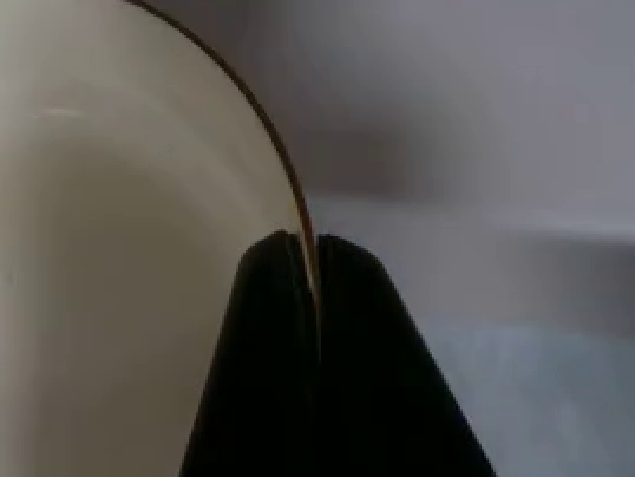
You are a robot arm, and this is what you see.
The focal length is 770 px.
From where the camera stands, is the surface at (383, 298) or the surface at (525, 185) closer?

the surface at (383, 298)

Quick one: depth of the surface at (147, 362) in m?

0.140 m

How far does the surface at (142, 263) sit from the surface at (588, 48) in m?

0.165 m

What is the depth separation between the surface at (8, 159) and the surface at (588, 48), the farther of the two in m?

0.093 m

